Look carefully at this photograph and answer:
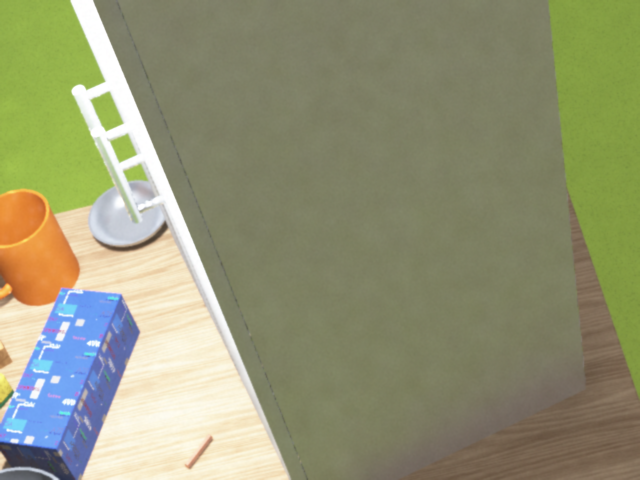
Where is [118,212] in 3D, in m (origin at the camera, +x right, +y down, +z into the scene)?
(-0.243, -0.033, 1.718)

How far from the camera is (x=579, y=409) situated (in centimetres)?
142.5

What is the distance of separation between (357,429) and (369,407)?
30 mm

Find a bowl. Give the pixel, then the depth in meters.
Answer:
(116, 219), 1.713 meters

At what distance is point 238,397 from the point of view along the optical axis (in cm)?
151.6

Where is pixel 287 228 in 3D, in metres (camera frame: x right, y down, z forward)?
(-0.025, -0.009, 1.105)

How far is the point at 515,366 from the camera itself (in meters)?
1.360

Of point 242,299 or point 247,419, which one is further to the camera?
point 247,419

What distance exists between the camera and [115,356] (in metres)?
1.543

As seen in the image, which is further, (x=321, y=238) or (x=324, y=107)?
(x=321, y=238)

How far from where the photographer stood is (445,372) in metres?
1.321

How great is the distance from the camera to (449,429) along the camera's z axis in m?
1.389

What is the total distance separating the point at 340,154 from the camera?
3.520 ft

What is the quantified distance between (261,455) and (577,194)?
1.107 metres

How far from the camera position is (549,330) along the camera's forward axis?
4.401 ft

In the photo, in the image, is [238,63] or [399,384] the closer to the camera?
[238,63]

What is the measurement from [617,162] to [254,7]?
5.207 feet
